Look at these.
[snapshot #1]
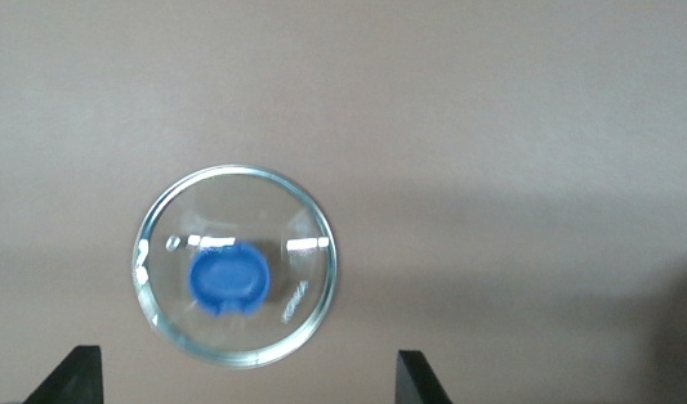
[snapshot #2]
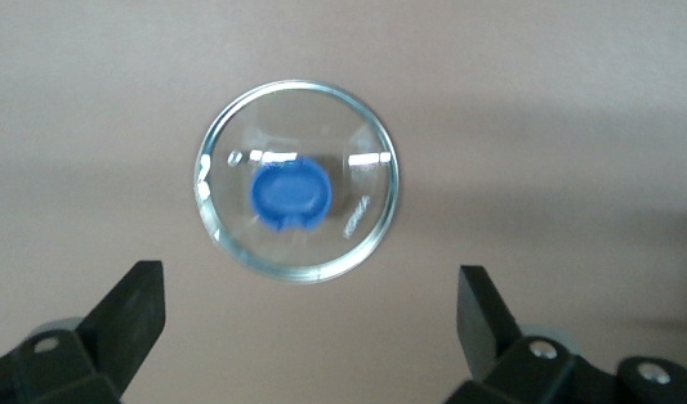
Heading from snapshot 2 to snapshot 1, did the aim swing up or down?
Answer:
up
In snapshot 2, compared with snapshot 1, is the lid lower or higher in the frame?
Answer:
higher
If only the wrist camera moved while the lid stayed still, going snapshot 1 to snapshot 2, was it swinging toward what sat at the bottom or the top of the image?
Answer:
the bottom
